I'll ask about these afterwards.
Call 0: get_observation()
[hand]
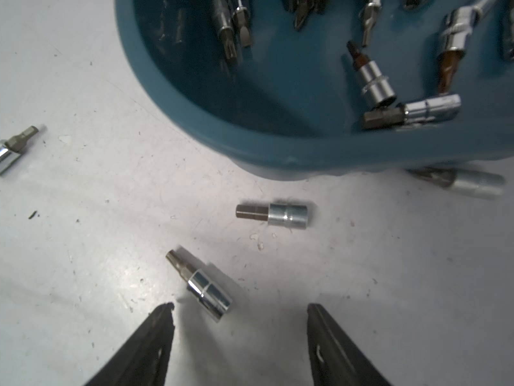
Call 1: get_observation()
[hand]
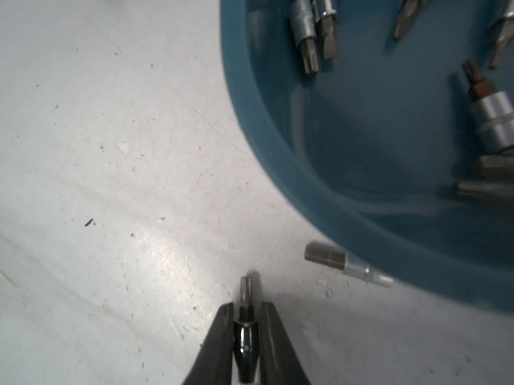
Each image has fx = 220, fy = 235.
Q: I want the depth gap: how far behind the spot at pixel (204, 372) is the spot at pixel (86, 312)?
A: 5.2 cm
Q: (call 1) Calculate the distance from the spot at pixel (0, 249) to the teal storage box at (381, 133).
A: 22.1 cm
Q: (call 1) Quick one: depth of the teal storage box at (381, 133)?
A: 9.9 cm
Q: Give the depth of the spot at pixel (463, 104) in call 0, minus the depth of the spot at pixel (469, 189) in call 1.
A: 2.6 cm
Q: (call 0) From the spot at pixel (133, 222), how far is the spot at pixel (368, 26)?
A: 15.6 cm
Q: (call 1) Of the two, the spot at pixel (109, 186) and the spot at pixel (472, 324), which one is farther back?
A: the spot at pixel (109, 186)
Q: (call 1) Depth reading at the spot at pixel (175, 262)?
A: 10.8 cm
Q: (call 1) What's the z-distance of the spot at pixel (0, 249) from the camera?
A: 12.5 cm
